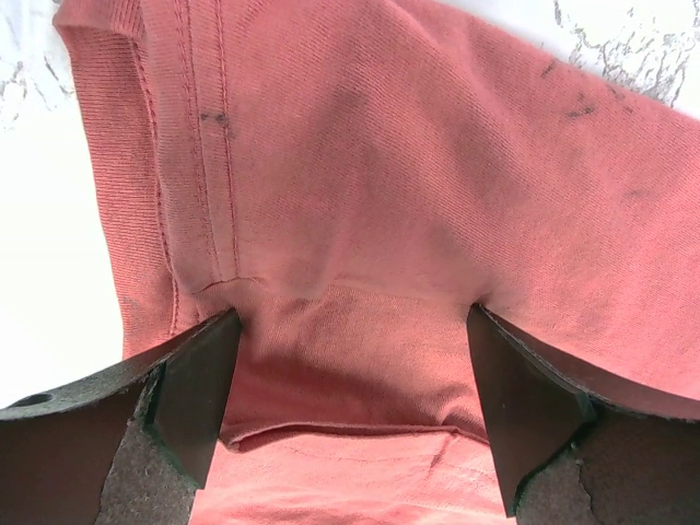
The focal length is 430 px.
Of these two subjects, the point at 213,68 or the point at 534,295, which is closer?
the point at 213,68

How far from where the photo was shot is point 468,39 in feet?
0.361

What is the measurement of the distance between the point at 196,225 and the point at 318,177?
0.038m

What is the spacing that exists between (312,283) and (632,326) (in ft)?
0.407

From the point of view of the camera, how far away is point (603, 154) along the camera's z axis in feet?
0.416

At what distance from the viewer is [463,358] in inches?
6.38

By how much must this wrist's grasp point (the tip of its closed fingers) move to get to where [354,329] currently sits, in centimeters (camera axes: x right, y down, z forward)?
(0.1, 0.5, 0.2)

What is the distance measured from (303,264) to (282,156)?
0.108ft

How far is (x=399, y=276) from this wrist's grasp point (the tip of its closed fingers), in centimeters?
2.5

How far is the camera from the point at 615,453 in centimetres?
6.4

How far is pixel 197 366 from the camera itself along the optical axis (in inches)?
4.26

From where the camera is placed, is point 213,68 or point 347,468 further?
point 347,468

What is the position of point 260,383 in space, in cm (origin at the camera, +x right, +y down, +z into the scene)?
(-3.4, 4.3, 15.4)

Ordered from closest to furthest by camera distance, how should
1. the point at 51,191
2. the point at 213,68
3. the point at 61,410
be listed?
the point at 61,410, the point at 213,68, the point at 51,191

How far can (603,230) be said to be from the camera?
0.453 feet

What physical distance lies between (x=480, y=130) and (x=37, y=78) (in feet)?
0.390

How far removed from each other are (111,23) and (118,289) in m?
0.074

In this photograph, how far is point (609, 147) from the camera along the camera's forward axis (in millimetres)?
126

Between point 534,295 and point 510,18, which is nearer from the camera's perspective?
point 510,18

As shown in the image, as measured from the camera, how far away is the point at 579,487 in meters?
0.074

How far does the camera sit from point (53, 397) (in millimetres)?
73

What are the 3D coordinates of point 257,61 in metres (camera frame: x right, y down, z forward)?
(-0.024, -0.050, 0.104)

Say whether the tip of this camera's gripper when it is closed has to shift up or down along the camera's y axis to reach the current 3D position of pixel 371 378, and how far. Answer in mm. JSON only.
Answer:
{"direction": "down", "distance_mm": 25}

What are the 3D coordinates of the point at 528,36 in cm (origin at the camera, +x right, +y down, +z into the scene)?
(4.7, -6.3, 11.7)

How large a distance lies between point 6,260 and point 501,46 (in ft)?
0.533

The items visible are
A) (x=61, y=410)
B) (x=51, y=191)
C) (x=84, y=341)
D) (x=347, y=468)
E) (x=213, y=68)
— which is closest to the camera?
(x=61, y=410)

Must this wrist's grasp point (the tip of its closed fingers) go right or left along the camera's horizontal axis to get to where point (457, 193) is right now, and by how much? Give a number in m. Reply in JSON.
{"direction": "right", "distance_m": 0.031}
